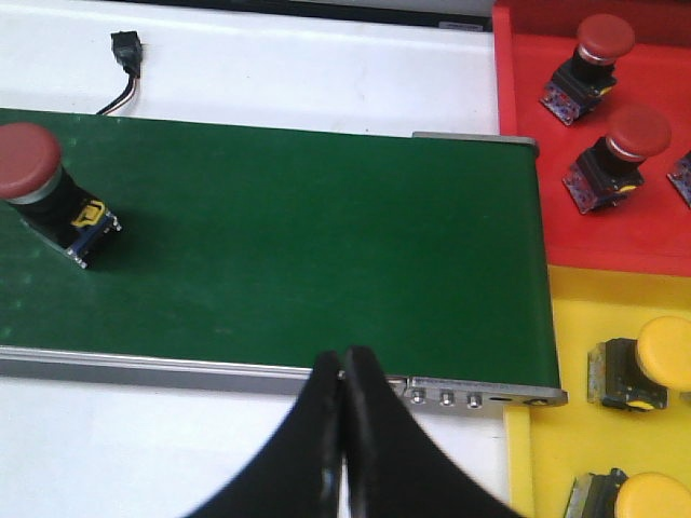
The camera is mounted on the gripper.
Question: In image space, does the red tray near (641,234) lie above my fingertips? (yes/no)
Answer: yes

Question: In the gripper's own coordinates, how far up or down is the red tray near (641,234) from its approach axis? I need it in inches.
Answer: 2.1 inches down

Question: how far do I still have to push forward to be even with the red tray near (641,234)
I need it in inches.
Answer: 10.3 inches

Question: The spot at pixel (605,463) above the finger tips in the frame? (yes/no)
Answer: no

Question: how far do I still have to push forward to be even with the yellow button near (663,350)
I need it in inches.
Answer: 5.3 inches

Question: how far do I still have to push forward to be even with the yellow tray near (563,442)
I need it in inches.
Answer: 6.3 inches

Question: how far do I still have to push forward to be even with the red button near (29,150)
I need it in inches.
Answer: 5.2 inches

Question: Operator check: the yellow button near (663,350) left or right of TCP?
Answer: right

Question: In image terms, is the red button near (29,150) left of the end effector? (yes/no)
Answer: yes

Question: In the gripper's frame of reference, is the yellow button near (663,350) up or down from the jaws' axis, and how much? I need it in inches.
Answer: 2.8 inches down

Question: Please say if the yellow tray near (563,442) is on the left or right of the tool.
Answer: right

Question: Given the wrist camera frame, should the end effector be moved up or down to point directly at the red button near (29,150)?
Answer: up

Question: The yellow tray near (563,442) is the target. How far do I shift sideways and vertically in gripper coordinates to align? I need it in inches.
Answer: 5.0 inches right; 5.9 inches down

